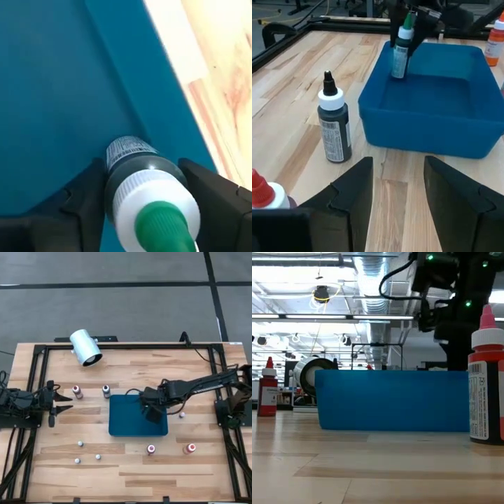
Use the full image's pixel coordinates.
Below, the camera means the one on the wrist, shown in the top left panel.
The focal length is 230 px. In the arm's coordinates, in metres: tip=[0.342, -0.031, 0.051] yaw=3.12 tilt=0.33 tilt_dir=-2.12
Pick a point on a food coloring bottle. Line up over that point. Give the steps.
Food coloring bottle: pixel (134, 157)
Where the gripper would land: (143, 166)
Error right in the picture ≈ -0.008 m
Error up in the picture ≈ 0.008 m
Picture right, in the arm's axes = (cos(yaw), sin(yaw)) = (cos(3.12), sin(3.12)) = (-1.000, 0.022)
Picture up, in the arm's axes = (-sin(yaw), cos(yaw)) = (-0.022, -1.000)
Move = error right × picture right + error up × picture up = -0.008 × (-1.000, 0.022) + 0.008 × (-0.022, -1.000) = (0.008, -0.008) m
New position = tip + move = (0.342, -0.031) + (0.008, -0.008) = (0.350, -0.039) m
Distance to move = √(0.008² + (-0.008)²) = 0.011 m
Lined up to begin with (within 0.02 m)? 0.011 < 0.02, so yes
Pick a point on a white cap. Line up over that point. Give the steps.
White cap: pixel (133, 198)
Where the gripper would land: (143, 166)
Error right in the picture ≈ -0.013 m
Error up in the picture ≈ -0.001 m
Picture right, in the arm's axes = (cos(yaw), sin(yaw)) = (cos(3.12), sin(3.12)) = (-1.000, 0.022)
Picture up, in the arm's axes = (-sin(yaw), cos(yaw)) = (-0.022, -1.000)
Move = error right × picture right + error up × picture up = -0.013 × (-1.000, 0.022) + (-0.001) × (-0.022, -1.000) = (0.013, 0.001) m
New position = tip + move = (0.342, -0.031) + (0.013, 0.001) = (0.355, -0.030) m
Distance to move = √(0.013² + 0.001²) = 0.013 m
Lined up to begin with (within 0.02 m)? 0.013 < 0.02, so yes
